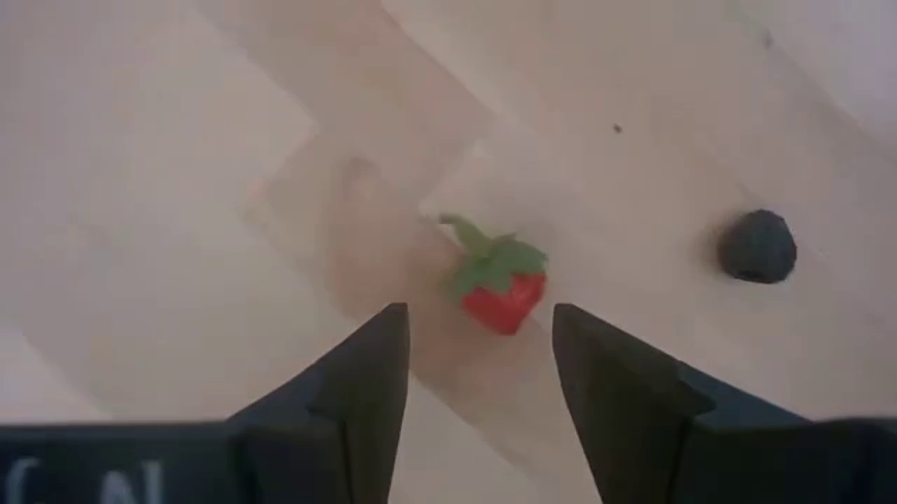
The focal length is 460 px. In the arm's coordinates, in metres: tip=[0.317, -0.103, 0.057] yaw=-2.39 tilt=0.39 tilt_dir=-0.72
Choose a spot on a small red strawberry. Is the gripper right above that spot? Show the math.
Small red strawberry: pixel (499, 291)
Going straight down, the gripper lands at: (483, 311)
Gap right in the image ≈ 0.005 m
Gap up in the image ≈ 0.007 m
Image right, in the arm's axes = (cos(yaw), sin(yaw)) = (cos(-2.39), sin(-2.39)) = (-0.731, -0.683)
Image up, in the arm's axes = (-sin(yaw), cos(yaw)) = (0.683, -0.731)
Move = gap right · image right + gap up · image up = 0.005 · (-0.731, -0.683) + 0.007 · (0.683, -0.731) = (0.001, -0.009) m
Target = tip + move = (0.317, -0.103) + (0.001, -0.009) = (0.318, -0.112) m
Length of the move = √(0.001² + (-0.009)²) = 0.009 m
Lined up (within 0.02 m)? 0.009 < 0.02, so yes
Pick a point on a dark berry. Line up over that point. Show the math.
Dark berry: pixel (758, 245)
Going straight down, the gripper lands at: (483, 311)
Gap right in the image ≈ 0.101 m
Gap up in the image ≈ 0.023 m
Image right, in the arm's axes = (cos(yaw), sin(yaw)) = (cos(-2.39), sin(-2.39)) = (-0.731, -0.683)
Image up, in the arm's axes = (-sin(yaw), cos(yaw)) = (0.683, -0.731)
Move = gap right · image right + gap up · image up = 0.101 · (-0.731, -0.683) + 0.023 · (0.683, -0.731) = (-0.058, -0.086) m
Target = tip + move = (0.317, -0.103) + (-0.058, -0.086) = (0.259, -0.189) m
Length of the move = √((-0.058)² + (-0.086)²) = 0.104 m
Lined up already (within 0.02 m)? 0.104 ≥ 0.02, so no
